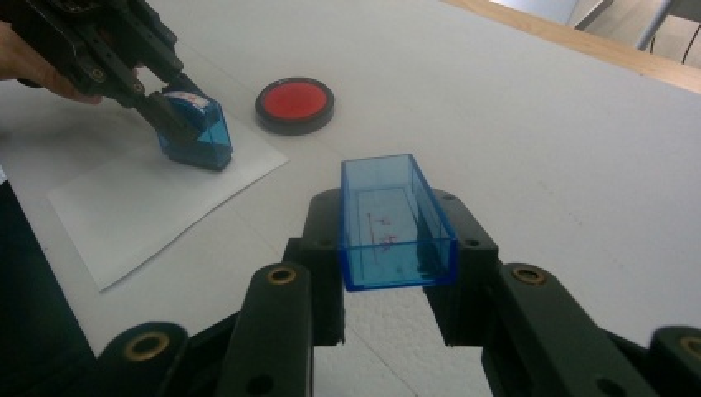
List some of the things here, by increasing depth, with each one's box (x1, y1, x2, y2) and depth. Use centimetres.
- white paper sheet: [48, 117, 286, 291]; 25.1 cm
- red button: [263, 83, 327, 121]; 31.4 cm

